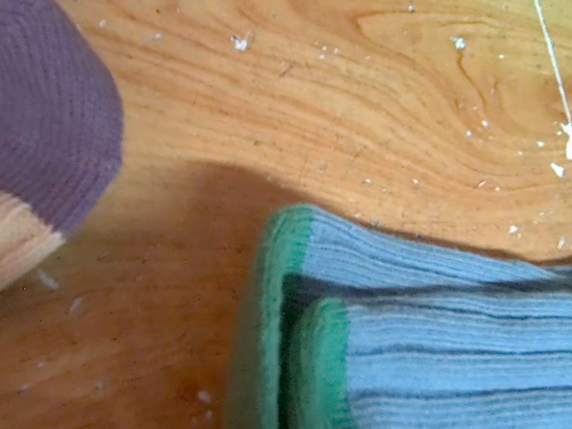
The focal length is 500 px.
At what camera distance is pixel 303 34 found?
14.4cm

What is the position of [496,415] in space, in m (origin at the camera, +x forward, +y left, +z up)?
(0.135, -0.056, -0.050)

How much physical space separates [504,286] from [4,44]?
0.141 m

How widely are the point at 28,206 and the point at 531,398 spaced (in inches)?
5.37

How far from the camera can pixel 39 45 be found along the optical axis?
8.8 cm

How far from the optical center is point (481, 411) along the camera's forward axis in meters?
0.134

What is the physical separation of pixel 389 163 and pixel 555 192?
0.225 feet

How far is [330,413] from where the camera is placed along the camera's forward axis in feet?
0.359

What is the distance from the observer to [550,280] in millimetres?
162

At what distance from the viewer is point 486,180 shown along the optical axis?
0.536ft

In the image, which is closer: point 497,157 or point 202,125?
point 202,125

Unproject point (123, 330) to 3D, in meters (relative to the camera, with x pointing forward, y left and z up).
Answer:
(0.108, 0.036, -0.024)

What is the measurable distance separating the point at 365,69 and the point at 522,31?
7.4 centimetres

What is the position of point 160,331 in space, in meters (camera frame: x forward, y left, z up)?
(0.112, 0.028, -0.025)

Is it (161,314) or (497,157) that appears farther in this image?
(497,157)

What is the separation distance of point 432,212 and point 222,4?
81mm

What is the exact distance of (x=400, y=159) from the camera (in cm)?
15.0

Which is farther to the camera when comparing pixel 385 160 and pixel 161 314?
pixel 385 160

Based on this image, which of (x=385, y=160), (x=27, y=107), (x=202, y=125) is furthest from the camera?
(x=385, y=160)

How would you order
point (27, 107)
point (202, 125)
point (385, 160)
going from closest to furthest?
point (27, 107), point (202, 125), point (385, 160)

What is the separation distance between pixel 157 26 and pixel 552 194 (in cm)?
13.8

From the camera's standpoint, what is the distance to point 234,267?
12.2 cm

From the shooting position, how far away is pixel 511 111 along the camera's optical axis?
0.174 metres
